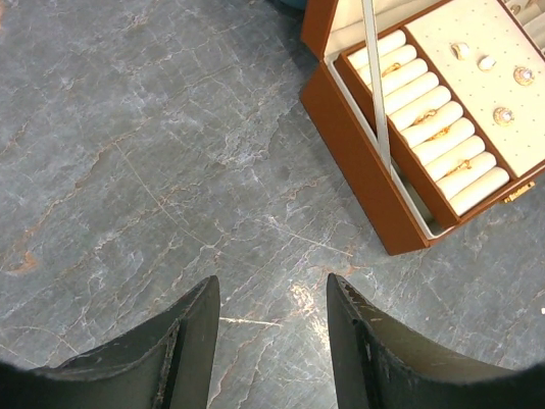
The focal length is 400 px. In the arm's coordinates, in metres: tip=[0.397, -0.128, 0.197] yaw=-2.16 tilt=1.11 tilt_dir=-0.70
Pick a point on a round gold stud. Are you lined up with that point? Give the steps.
Round gold stud: pixel (502, 114)
Where the gripper would land if lowered vertically: (225, 307)
Error right in the picture ≈ 0.201 m
Error up in the picture ≈ 0.144 m
Picture right, in the arm's axes = (cos(yaw), sin(yaw)) = (cos(-2.16), sin(-2.16)) = (-0.556, -0.831)
Picture up, in the arm's axes = (-sin(yaw), cos(yaw)) = (0.831, -0.556)
Move = error right × picture right + error up × picture up = 0.201 × (-0.556, -0.831) + 0.144 × (0.831, -0.556) = (0.008, -0.247) m
Goal = tip + move = (0.397, -0.128) + (0.008, -0.247) = (0.405, -0.375) m
Length of the move = √(0.008² + (-0.247)²) = 0.247 m
Lined up (within 0.02 m)? 0.247 ≥ 0.02, so no
